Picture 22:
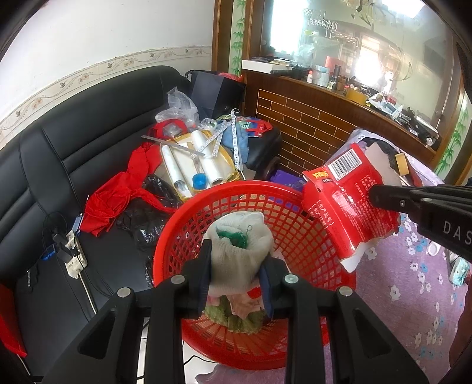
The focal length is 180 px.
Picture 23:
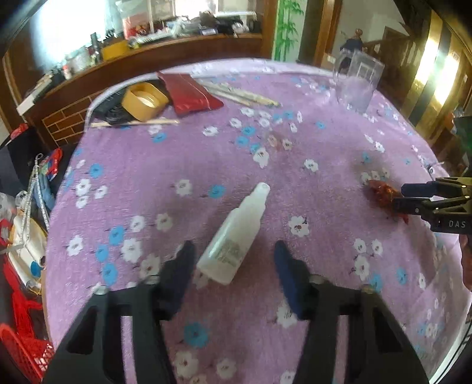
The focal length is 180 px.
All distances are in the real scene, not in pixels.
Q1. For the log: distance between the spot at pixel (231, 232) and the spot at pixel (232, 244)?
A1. 0.009 m

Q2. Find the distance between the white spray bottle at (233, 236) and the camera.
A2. 0.136 m

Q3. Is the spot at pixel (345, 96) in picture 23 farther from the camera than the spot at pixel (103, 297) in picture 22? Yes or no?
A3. No

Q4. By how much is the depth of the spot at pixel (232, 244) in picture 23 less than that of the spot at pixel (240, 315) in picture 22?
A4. 0.070 m

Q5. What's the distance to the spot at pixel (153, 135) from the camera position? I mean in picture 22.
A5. 0.783 m

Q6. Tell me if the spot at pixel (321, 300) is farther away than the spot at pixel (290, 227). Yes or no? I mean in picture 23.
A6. No

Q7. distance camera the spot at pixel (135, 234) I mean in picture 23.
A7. 0.159 m

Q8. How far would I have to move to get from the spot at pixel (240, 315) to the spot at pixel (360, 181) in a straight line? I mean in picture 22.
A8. 0.210 m

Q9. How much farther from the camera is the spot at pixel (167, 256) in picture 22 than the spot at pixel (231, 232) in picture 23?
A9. 0.021 m

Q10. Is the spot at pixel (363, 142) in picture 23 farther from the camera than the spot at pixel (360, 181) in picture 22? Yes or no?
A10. Yes

